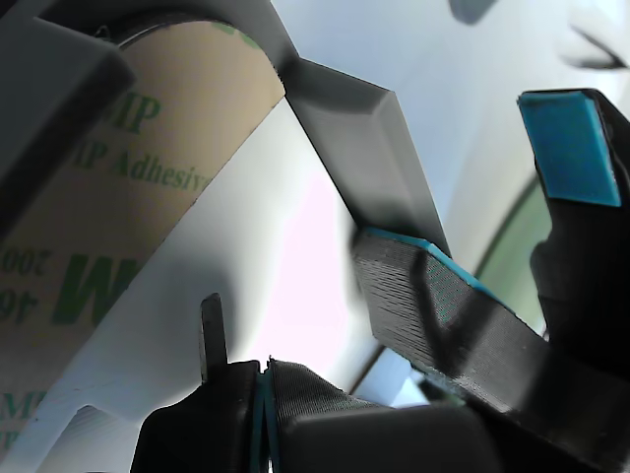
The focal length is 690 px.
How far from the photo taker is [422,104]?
1.125 ft

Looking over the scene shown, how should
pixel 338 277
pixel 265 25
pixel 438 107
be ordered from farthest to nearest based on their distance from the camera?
pixel 438 107
pixel 338 277
pixel 265 25

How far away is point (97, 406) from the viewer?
0.11 meters

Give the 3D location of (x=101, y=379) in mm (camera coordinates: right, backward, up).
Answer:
(-38, -108, -22)

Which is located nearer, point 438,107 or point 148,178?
point 148,178

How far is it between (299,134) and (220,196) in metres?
0.02

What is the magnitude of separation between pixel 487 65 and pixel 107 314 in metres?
0.33

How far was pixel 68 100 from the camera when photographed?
0.06 meters

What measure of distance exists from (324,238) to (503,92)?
308mm

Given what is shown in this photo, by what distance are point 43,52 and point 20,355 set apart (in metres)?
0.04

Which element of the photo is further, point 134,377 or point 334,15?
point 334,15

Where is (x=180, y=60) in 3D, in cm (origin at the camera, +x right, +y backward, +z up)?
(-2.1, -9.1, 2.7)

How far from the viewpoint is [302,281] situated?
145mm

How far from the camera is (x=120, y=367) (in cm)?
11.1

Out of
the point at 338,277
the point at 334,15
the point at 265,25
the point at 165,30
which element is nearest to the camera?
the point at 165,30

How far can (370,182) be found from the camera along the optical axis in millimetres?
131

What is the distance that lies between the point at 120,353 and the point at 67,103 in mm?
56

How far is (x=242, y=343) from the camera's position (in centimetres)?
13.7

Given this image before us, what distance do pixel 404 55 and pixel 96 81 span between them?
26.2 cm

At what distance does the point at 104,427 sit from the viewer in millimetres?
115

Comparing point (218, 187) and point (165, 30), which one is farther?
point (218, 187)

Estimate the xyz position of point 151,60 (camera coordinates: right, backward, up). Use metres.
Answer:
(-0.024, -0.086, 0.026)

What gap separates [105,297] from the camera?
0.10 m
